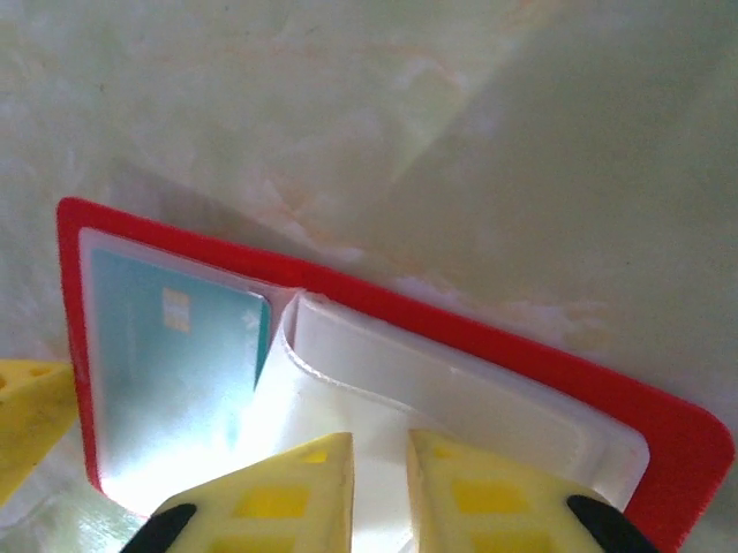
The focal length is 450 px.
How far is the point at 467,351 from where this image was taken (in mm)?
87

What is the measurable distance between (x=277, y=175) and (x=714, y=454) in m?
0.100

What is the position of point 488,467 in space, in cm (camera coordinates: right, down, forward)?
(1.9, 3.1, 7.3)

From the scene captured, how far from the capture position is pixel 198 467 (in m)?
0.129

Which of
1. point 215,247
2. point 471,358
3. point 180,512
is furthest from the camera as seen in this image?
point 215,247

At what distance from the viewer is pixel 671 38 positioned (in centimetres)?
6.5

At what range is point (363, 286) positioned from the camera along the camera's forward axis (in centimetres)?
9.8

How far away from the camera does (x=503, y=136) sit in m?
0.079

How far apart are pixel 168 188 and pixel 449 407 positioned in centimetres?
9.4

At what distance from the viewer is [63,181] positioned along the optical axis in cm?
14.6

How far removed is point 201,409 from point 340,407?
0.151 ft

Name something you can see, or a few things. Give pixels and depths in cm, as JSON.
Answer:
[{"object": "sleeves", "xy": [461, 392], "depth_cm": 8.5}]

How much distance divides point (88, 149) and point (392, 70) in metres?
0.103

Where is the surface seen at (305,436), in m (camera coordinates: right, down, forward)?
(-0.016, 0.037, 0.105)

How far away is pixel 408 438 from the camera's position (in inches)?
3.38

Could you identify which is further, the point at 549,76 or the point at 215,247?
the point at 215,247

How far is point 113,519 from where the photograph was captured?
0.611ft

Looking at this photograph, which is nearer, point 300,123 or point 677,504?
point 677,504
